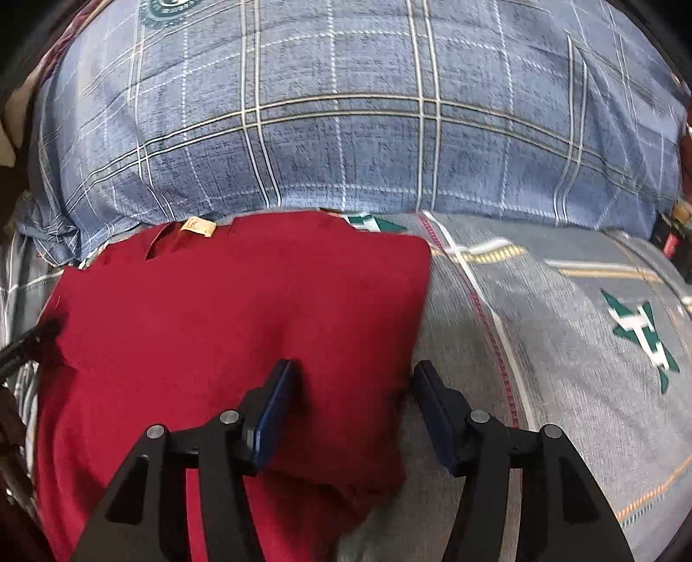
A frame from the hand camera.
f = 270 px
Q: What's the range from the camera to the surface at [257, 305]?
Options: 127 mm | 68 mm
A: 127 mm
Q: distance camera the surface at [141, 238]
Options: 233 mm | 345 mm | 158 mm | 106 mm
A: 233 mm
Q: Which sits further from the lens, the surface at [288, 507] or the surface at [137, 212]?
Options: the surface at [137, 212] | the surface at [288, 507]
A: the surface at [137, 212]
Q: How far does the camera sit from the surface at [177, 363]?
Options: 153 mm | 109 mm
A: 109 mm
Q: Give me the depth of the surface at [309, 318].
Options: 62 mm | 120 mm | 32 mm | 232 mm
A: 120 mm
